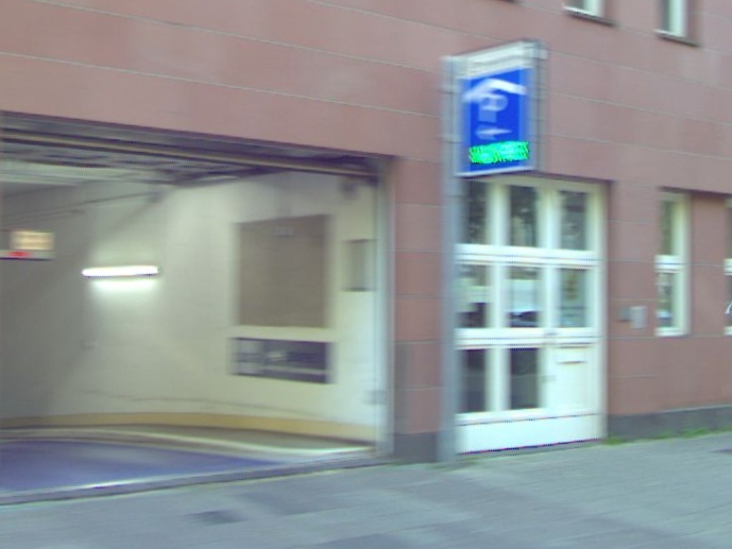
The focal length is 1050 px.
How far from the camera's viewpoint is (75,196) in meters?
13.5

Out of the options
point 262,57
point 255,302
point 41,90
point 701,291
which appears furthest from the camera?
point 701,291

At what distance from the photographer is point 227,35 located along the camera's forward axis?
785 centimetres

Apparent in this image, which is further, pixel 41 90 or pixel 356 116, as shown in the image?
pixel 356 116

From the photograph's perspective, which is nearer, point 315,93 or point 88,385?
point 315,93

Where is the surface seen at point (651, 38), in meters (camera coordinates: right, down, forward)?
(2.90, -2.37, 11.77)

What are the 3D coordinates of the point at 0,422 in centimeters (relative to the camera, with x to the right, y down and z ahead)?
(-475, 186, 1309)

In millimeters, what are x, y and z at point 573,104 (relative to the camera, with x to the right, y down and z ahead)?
(1943, -1586, 10763)

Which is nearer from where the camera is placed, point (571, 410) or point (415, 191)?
point (415, 191)

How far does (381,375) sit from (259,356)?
1.90 m

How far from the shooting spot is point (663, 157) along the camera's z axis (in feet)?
38.6

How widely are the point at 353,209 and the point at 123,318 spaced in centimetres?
417

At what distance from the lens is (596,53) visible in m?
11.1

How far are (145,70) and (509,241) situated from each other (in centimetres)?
603

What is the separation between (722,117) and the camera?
12.7 m

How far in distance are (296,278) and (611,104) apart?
3.62 meters

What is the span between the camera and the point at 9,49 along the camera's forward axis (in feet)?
21.6

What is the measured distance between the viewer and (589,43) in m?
11.0

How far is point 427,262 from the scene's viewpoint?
9.35 metres

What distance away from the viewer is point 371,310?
9.52 m

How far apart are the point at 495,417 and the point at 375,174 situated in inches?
101

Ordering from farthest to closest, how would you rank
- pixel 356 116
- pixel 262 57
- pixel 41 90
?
pixel 356 116 > pixel 262 57 > pixel 41 90

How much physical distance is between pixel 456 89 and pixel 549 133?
6.05 ft
